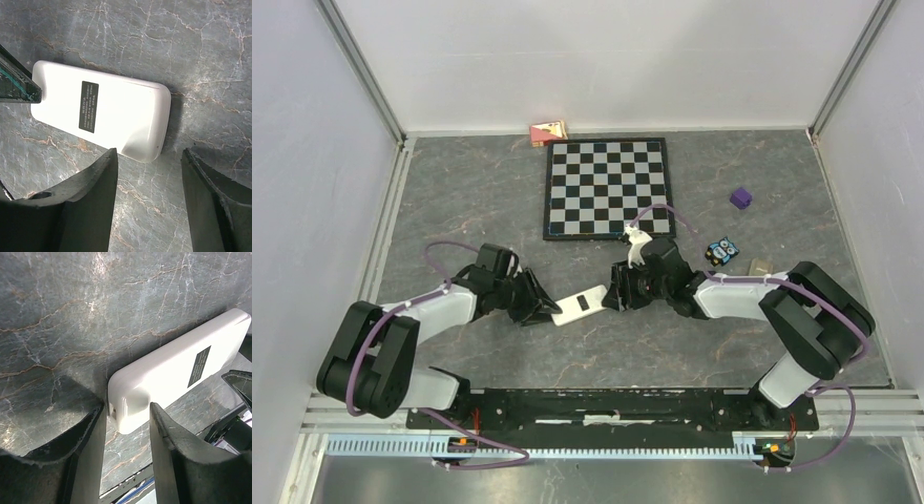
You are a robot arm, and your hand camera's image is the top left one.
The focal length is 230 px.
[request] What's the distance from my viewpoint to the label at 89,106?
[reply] About 16.8 centimetres from the camera.
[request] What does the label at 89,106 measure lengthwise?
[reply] About 3.6 centimetres.
